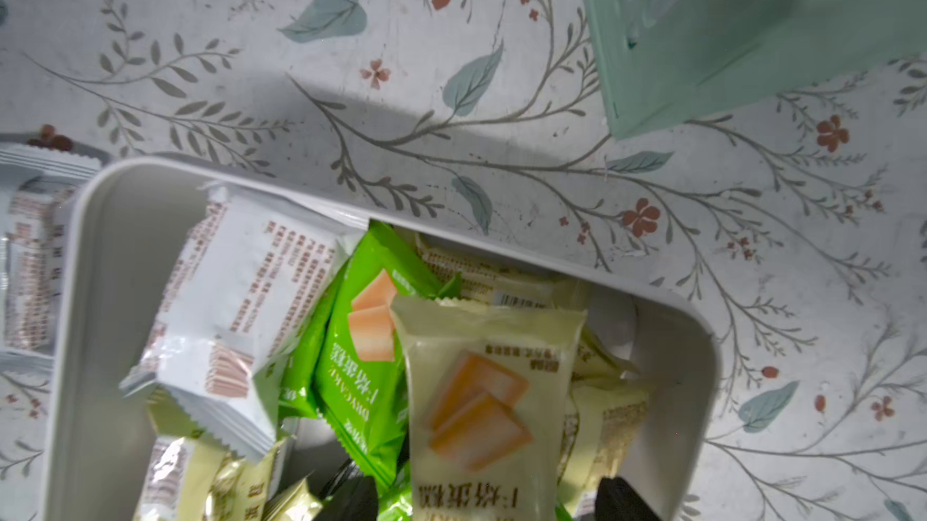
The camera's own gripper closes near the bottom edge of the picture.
**If the hand keeps moving straight where it points, how far until the fingertips are level with the pale yellow packet at (486, 422)? In mm, please.**
8 mm.

**Alignment to the pale yellow packet at (486, 422), two components please: lateral and vertical. In mm, please.**
2 mm left, 17 mm up.

